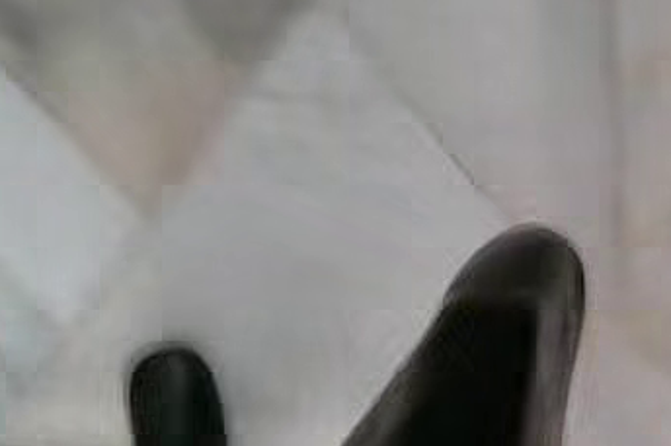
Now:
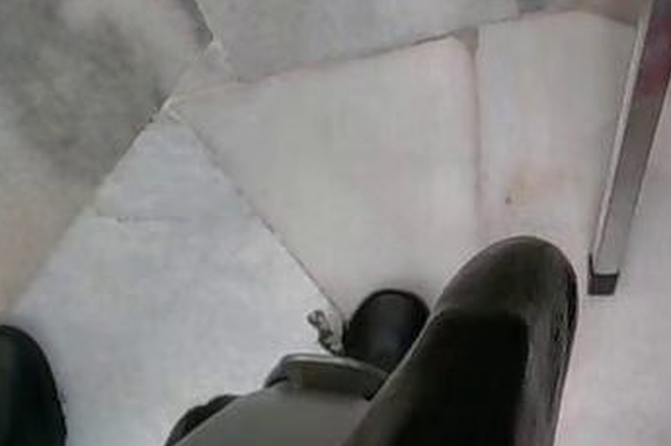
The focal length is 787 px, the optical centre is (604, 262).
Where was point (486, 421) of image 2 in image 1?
on the gripper
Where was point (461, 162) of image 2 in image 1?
[592, 40]
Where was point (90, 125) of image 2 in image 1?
[247, 8]
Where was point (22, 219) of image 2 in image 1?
[185, 96]
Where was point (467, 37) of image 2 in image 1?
out of view
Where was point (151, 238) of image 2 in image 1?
[300, 114]
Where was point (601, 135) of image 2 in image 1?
out of view
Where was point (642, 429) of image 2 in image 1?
out of view
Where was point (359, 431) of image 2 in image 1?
on the gripper
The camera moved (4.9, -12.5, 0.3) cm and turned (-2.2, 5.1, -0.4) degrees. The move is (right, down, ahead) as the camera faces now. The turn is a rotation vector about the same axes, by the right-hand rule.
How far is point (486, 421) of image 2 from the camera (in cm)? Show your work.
In image 1: it moves with the camera, so can't triangulate
Estimated depth ~ 6.3 cm
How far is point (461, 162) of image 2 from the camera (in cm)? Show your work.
In image 1: (592, 40)
Lens distortion: small
Corrected for the turn = (592, 40) rotated by (2.2, -5.1, 0.4) degrees = (523, 5)
Shift in y = 5 - 162 = -157 px
Pixels from centre = 5 - 262 = -257 px
Depth = (focal length * move down - pixels from centre * move ahead) / shift = (787 * (-12.5) - (-257) * 0.3) / (-157) = (-9837.5 - (-77.1)) / (-157) = -9760.4 / (-157) = 62.2 cm
